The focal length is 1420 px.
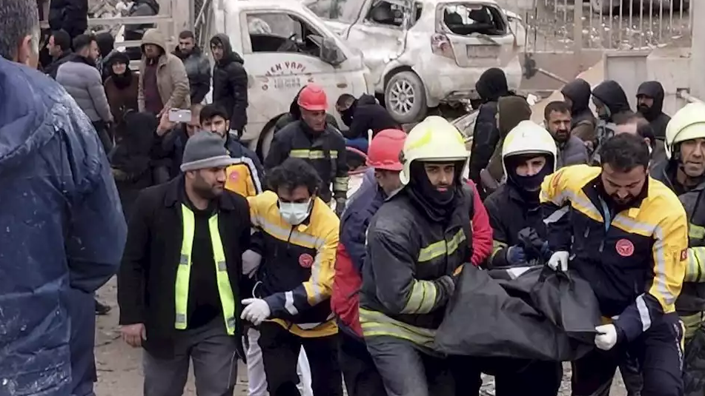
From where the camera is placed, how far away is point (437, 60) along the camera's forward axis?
62.1ft

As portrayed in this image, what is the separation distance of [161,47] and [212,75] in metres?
1.56

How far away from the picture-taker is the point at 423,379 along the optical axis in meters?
6.16

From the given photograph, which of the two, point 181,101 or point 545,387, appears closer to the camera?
point 545,387

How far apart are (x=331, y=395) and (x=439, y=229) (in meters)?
1.29

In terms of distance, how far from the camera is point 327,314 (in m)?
6.93

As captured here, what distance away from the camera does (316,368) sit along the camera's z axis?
23.1ft

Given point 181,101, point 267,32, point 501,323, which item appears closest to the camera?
point 501,323

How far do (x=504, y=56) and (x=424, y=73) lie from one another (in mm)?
1263

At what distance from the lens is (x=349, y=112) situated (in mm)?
12790

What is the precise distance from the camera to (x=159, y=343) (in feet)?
21.8

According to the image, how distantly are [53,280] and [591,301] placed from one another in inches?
130

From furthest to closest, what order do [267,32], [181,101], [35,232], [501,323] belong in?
[267,32] > [181,101] > [501,323] > [35,232]

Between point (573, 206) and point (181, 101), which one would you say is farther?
point (181, 101)

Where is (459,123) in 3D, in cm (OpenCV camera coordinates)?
(113, -78, 1501)

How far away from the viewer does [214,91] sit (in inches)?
613

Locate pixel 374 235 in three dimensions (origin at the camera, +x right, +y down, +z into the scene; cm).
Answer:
(9, 16, 601)

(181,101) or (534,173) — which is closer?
(534,173)

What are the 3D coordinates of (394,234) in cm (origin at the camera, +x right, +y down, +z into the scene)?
(17, 15, 597)

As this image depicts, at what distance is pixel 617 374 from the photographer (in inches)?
348

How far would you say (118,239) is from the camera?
3.41 m

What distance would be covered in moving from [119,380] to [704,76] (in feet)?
30.3

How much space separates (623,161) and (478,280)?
0.80 metres
